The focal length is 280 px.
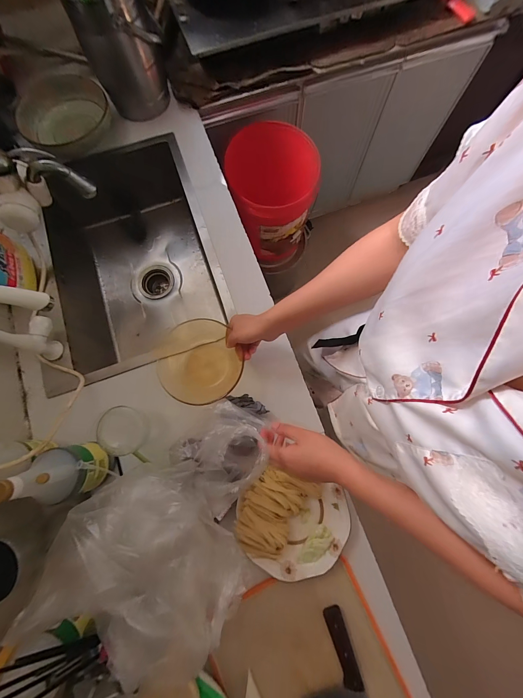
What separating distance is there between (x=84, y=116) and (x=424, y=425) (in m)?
0.991

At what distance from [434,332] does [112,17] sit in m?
0.836

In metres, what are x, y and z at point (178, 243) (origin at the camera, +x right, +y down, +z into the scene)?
(-0.257, -0.324, 0.859)

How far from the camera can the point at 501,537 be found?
185 millimetres

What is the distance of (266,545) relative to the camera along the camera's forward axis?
1.609 ft

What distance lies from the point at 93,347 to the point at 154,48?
2.249ft

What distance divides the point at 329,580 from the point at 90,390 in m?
0.594

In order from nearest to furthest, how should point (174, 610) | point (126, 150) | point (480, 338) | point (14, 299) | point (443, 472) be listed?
point (480, 338), point (443, 472), point (174, 610), point (14, 299), point (126, 150)

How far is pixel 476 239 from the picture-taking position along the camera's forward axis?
0.197 metres

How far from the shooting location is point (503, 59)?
3.247 feet

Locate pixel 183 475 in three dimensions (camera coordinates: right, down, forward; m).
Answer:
(-0.101, 0.166, 0.364)

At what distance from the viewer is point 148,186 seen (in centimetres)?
82.1

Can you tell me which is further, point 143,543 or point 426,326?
point 143,543

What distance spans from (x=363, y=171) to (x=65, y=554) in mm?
1553

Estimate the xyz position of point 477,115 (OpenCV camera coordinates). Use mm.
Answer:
(903, -977, 1165)

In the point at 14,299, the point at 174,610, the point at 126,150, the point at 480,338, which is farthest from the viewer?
the point at 126,150

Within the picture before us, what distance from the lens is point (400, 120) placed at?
1052 millimetres

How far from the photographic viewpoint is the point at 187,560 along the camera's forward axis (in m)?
0.319

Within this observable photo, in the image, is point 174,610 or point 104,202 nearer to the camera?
point 174,610

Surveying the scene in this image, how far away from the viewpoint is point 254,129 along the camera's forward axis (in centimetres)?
80.5

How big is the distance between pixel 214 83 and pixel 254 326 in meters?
0.699

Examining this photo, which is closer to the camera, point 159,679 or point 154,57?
point 159,679

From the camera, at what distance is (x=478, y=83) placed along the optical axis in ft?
3.332
